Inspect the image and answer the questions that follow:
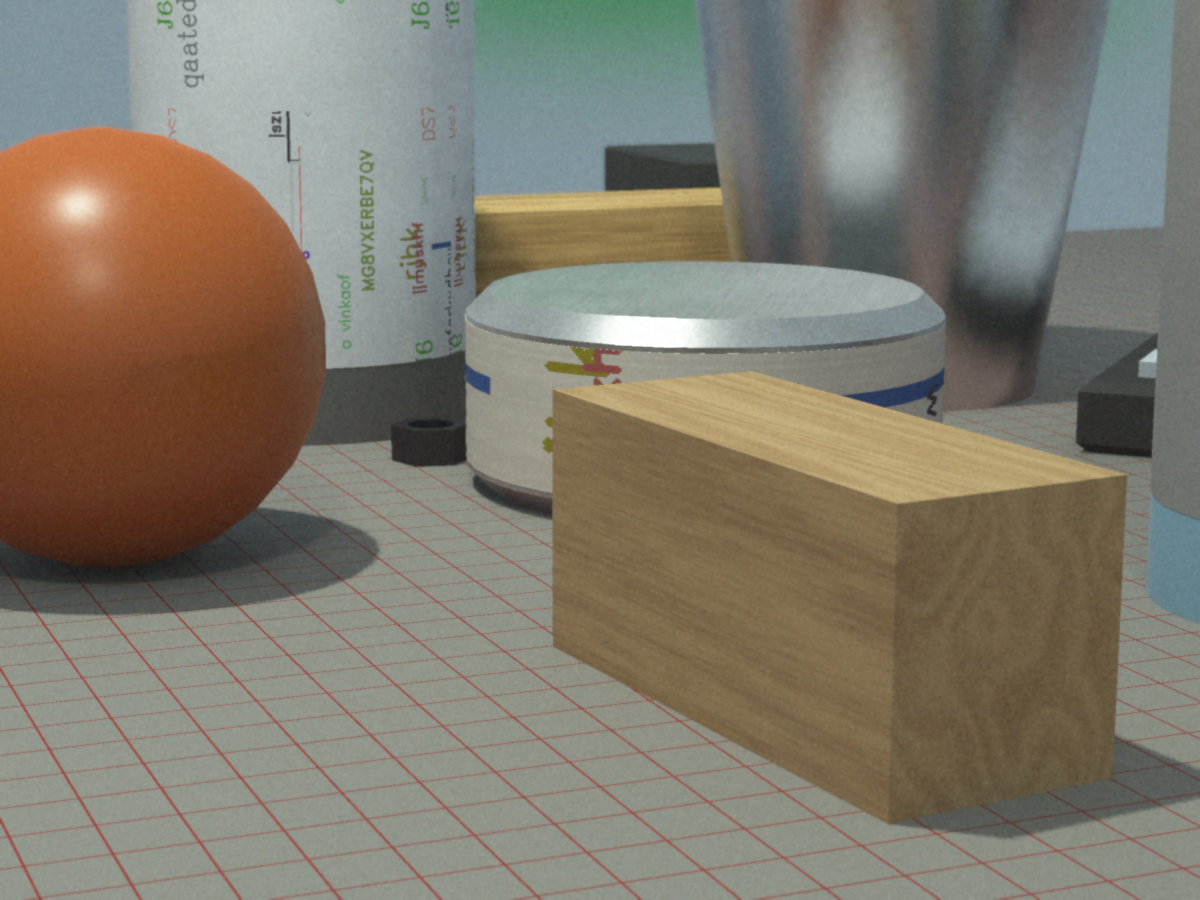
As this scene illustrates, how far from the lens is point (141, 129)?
46.8cm

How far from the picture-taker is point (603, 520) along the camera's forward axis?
311 mm

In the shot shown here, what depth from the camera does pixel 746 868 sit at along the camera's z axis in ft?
0.81

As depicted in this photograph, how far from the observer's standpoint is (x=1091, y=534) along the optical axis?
0.877 ft

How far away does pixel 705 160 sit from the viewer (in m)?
0.64

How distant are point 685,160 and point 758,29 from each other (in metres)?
0.15

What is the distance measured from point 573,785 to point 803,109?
242 millimetres

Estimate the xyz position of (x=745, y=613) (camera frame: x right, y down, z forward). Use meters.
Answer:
(0.017, 0.019, 0.282)

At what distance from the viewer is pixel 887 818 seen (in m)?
0.26

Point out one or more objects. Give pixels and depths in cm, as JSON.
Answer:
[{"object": "block", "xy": [843, 586], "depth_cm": 26.4}, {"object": "ball", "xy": [145, 347], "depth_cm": 33.6}]

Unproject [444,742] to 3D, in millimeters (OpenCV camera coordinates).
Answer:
(-19, 35, 287)

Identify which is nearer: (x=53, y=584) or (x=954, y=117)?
(x=53, y=584)

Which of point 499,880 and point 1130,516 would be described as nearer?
point 499,880

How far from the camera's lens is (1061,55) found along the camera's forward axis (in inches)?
19.10

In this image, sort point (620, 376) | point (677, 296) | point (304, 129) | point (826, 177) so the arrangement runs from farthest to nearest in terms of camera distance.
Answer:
point (826, 177)
point (304, 129)
point (677, 296)
point (620, 376)

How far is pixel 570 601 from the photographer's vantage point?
1.056ft

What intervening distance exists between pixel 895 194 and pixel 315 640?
198 millimetres

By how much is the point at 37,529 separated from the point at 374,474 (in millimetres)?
97
